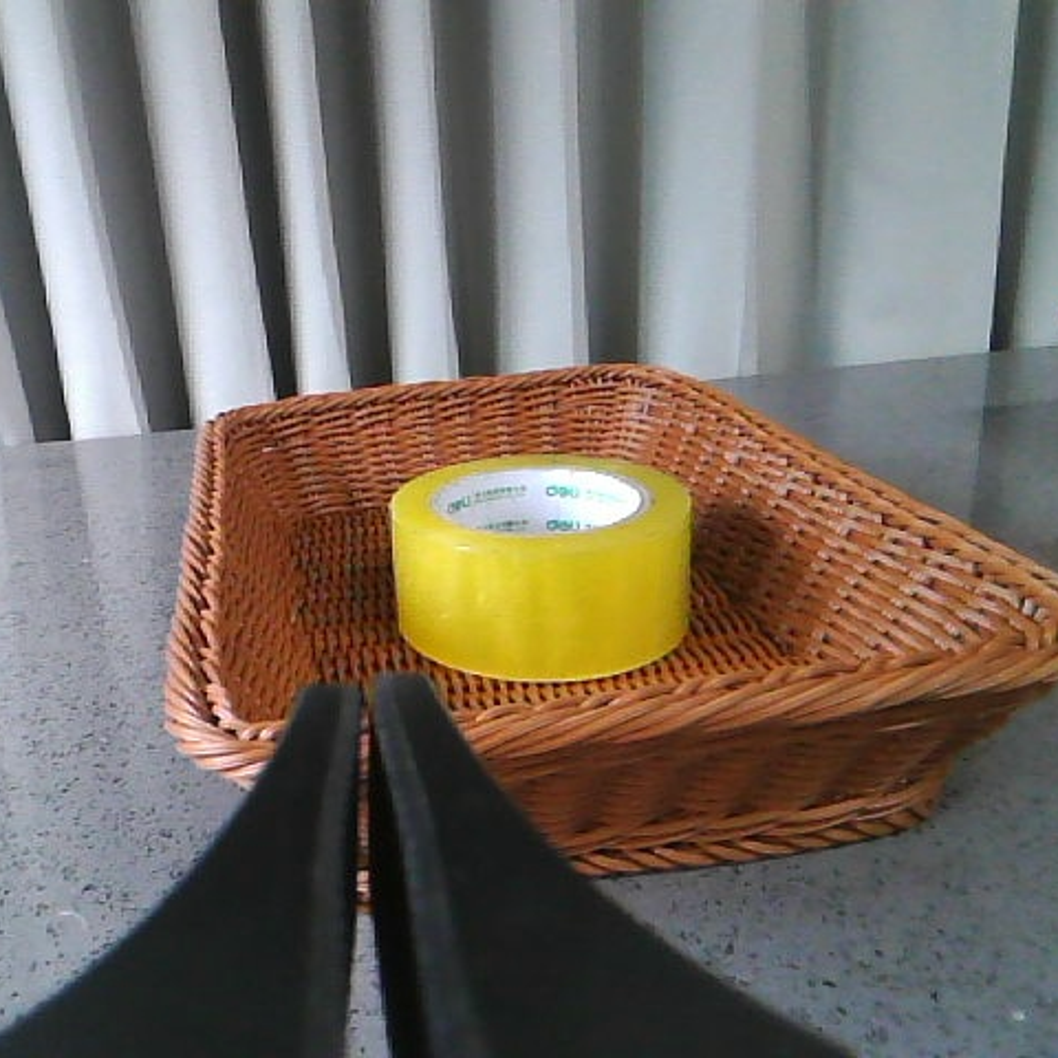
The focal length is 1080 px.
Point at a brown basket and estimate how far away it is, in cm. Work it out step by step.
Position in the image: (225, 638)
Opposite edges: (193, 508), (1005, 722)
Apparent size = √((1005 − 193)² + (722 − 508)²) = 840 px
True size ≈ 26.3 cm
Depth = focal length × true size ÷ apparent size = 1080 × 26.3 ÷ 840 = 33.8 cm
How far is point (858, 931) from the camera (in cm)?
26.6
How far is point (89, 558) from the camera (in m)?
0.537
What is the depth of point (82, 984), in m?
0.065
